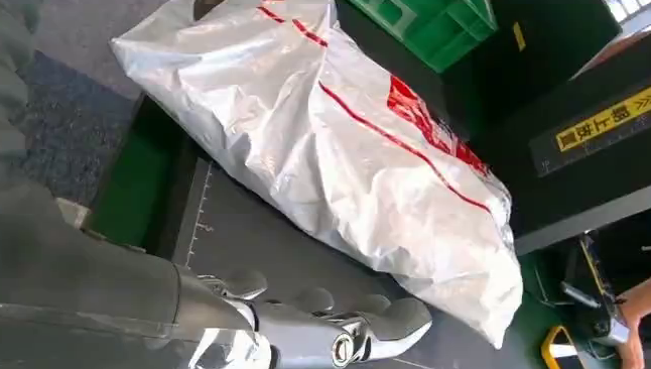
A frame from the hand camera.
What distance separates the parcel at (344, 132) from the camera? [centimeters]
30.5
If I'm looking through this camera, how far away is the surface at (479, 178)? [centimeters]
36.8
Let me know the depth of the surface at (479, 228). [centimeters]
32.8
